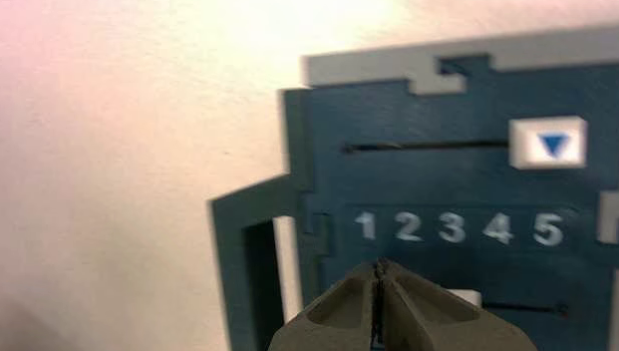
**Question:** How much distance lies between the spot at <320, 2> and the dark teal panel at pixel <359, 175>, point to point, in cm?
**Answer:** About 12.3 centimeters apart.

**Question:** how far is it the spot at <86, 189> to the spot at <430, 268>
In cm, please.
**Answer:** 26.9 centimeters or so.

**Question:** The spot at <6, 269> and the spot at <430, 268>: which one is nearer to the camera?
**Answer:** The spot at <430, 268> sits closer.

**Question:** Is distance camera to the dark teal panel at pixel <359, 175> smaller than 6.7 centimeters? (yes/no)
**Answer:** No

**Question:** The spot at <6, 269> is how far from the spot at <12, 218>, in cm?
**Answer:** I get 5.1 centimeters.

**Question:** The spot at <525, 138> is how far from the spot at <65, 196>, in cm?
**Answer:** ~32.4 centimeters

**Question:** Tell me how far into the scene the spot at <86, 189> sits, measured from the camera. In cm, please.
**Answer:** 32.0 centimeters, roughly.

